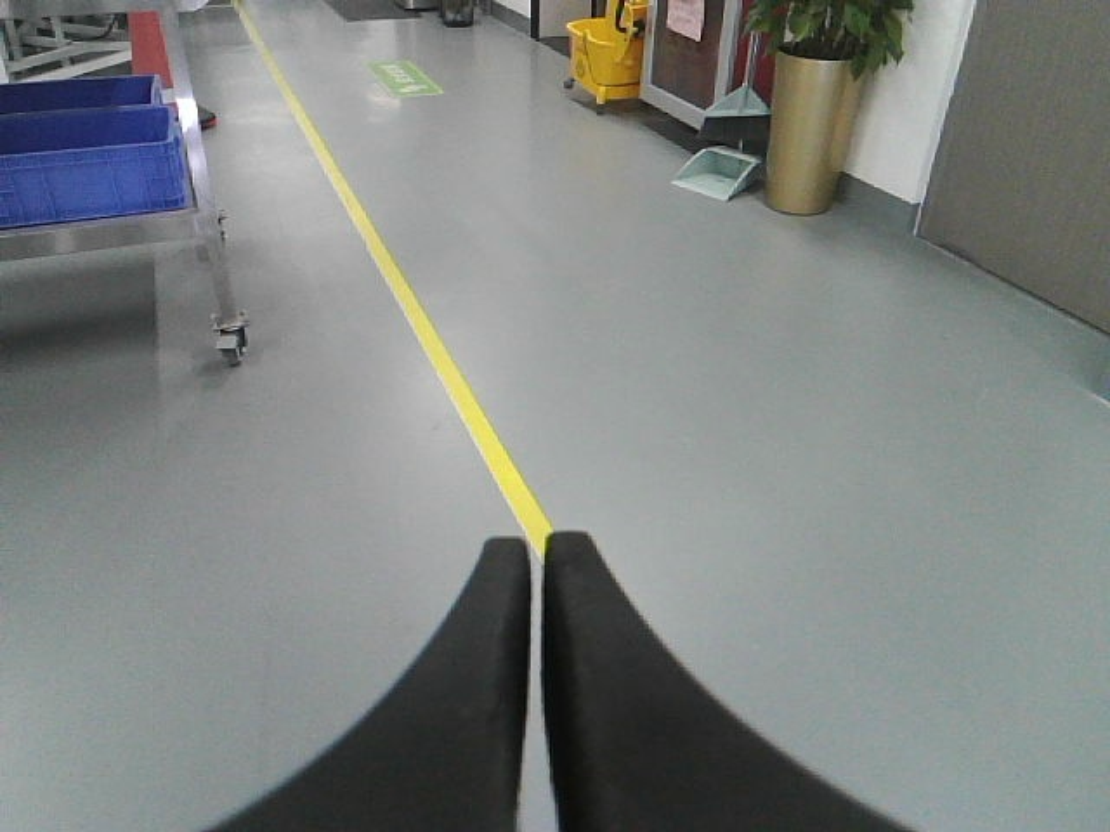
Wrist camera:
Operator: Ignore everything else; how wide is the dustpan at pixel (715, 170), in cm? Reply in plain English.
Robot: The dustpan at pixel (715, 170) is approximately 27.9 cm in width.
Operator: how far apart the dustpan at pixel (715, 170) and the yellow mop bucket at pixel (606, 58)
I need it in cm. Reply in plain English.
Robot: A straight line from the dustpan at pixel (715, 170) to the yellow mop bucket at pixel (606, 58) would be 101.4 cm long.
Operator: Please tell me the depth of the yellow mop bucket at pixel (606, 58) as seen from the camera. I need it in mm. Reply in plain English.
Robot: The yellow mop bucket at pixel (606, 58) lies at roughly 3921 mm from the camera.
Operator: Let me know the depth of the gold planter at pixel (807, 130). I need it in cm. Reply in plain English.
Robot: The gold planter at pixel (807, 130) has a depth from the camera of 284.6 cm.
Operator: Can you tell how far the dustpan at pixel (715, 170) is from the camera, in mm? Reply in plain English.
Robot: From the viewpoint of this photo, the dustpan at pixel (715, 170) is 3254 mm away.
